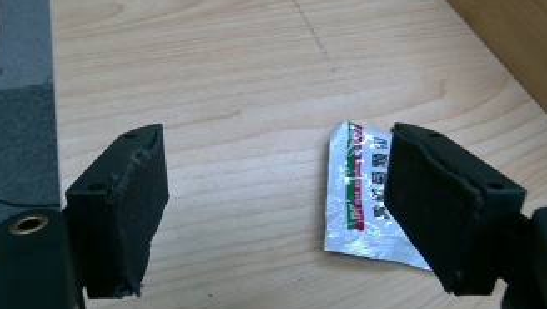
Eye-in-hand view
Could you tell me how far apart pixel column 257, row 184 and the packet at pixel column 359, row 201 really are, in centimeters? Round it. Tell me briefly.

Just about 5 centimetres.

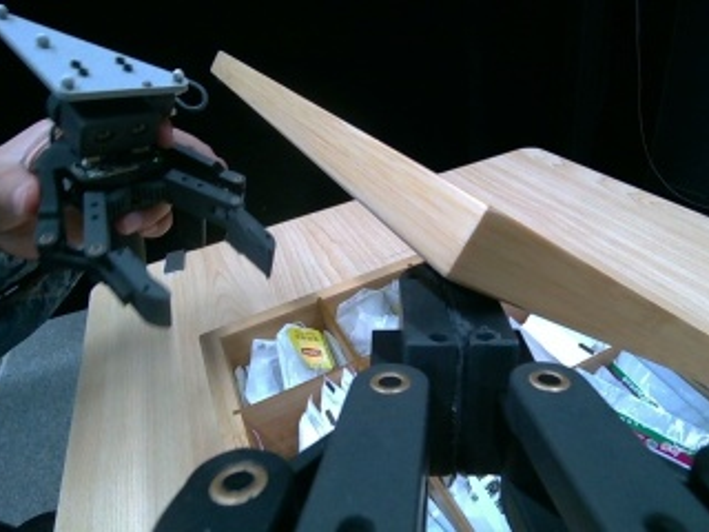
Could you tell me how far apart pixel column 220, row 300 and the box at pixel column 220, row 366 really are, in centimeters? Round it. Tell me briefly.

Just about 20 centimetres.

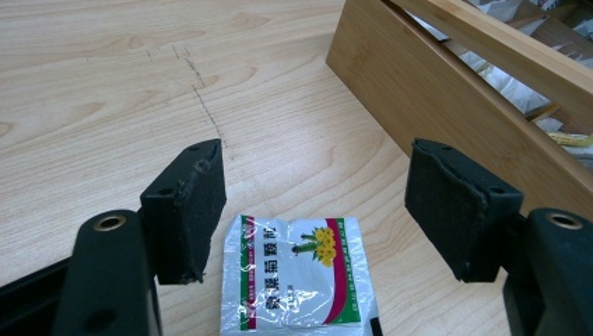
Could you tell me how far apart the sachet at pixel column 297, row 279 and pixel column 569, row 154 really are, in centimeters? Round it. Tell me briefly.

Just about 16 centimetres.

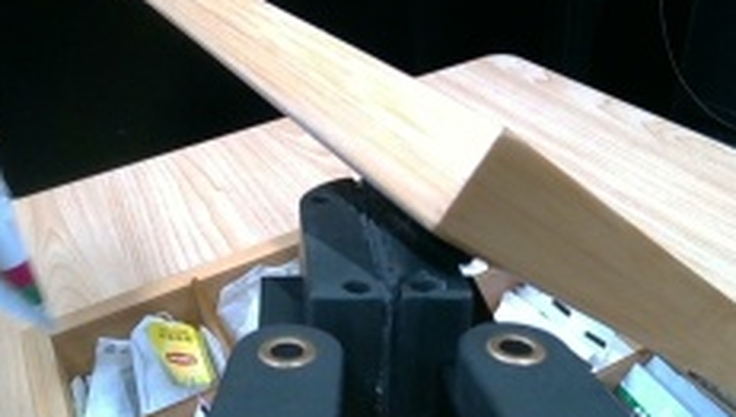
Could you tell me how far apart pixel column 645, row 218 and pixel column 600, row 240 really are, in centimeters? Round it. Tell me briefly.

Just about 41 centimetres.

